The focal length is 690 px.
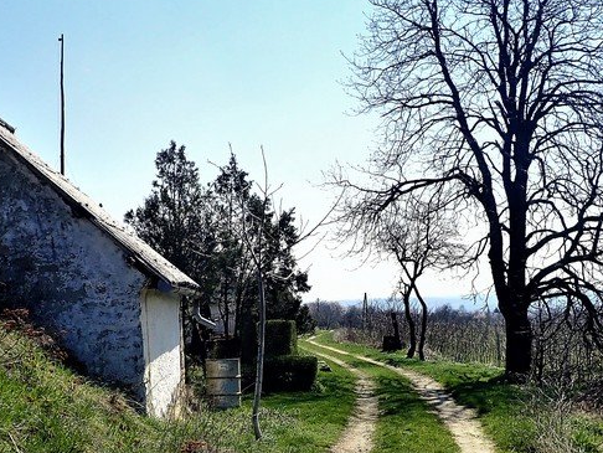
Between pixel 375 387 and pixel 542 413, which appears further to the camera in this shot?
pixel 375 387

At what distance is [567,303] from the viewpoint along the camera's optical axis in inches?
869

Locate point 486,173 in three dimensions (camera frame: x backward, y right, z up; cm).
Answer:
(-2362, 591, 160)

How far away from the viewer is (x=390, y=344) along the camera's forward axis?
3948cm

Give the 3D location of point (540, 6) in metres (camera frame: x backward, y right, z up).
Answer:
(-23.37, 7.23, 6.60)

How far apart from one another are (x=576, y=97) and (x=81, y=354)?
57.5ft

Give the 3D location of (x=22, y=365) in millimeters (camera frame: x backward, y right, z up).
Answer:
(-8494, -3635, -1803)

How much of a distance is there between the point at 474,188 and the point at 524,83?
11.7 ft

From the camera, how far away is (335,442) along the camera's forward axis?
43.3 feet

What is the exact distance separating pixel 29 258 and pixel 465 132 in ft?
54.5

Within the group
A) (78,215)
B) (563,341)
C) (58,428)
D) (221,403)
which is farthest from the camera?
(563,341)

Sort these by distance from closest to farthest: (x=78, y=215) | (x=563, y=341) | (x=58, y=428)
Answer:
1. (x=58, y=428)
2. (x=78, y=215)
3. (x=563, y=341)

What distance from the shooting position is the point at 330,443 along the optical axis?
12.9 metres

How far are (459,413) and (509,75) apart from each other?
12.0 m

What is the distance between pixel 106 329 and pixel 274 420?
177 inches

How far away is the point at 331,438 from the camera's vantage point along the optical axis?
43.8ft

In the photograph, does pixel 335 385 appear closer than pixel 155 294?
No

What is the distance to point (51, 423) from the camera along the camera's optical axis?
7.34m

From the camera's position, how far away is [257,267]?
1359cm

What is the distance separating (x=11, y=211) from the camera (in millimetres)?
11242

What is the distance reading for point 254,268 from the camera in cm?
1428

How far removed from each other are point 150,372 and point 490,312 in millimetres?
15822
